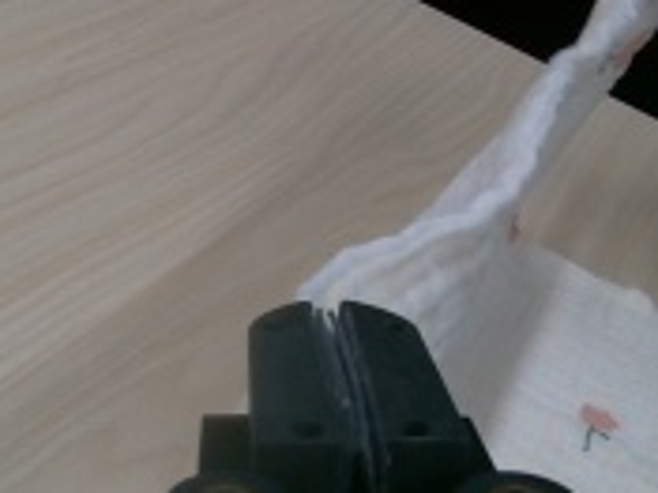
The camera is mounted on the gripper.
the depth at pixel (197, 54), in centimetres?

44.7 centimetres or so.

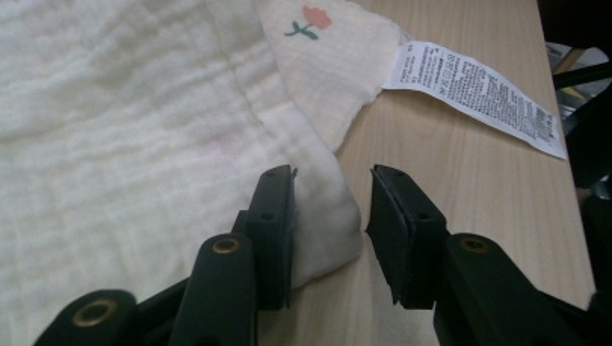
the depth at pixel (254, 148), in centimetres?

10.6 centimetres or so.

